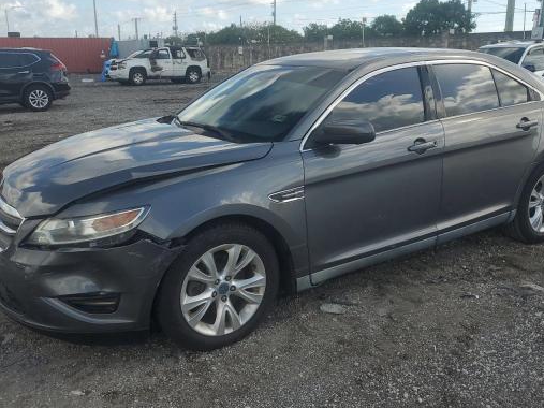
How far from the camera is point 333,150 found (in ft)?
11.0

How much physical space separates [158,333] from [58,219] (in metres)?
0.97

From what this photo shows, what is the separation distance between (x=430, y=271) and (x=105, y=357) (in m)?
2.45

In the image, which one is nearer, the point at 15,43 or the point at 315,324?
the point at 315,324

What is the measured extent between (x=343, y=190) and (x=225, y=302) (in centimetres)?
100

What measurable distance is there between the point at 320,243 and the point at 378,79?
3.93ft

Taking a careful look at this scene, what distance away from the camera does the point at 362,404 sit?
8.88ft

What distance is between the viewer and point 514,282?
3998 millimetres

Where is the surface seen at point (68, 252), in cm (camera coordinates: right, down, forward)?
(-100, 24, 274)

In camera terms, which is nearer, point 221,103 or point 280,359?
point 280,359

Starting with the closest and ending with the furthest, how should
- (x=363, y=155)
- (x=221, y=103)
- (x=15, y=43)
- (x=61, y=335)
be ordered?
(x=61, y=335), (x=363, y=155), (x=221, y=103), (x=15, y=43)

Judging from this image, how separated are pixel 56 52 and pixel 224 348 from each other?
136 feet

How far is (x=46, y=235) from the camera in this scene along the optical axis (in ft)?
9.15

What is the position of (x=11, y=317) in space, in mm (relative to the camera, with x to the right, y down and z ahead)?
(-1378, 599, 2952)

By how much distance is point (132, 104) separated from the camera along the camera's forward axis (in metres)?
17.1

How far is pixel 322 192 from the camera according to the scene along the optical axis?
3.32 meters

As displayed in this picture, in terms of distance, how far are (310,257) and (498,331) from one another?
124cm

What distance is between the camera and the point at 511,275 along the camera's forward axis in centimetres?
413

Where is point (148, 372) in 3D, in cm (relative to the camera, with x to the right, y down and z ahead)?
(-67, 91, 301)

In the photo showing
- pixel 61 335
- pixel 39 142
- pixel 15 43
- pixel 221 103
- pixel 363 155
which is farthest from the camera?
pixel 15 43

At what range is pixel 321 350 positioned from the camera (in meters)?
3.18

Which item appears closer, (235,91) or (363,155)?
(363,155)

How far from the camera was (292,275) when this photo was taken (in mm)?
3337
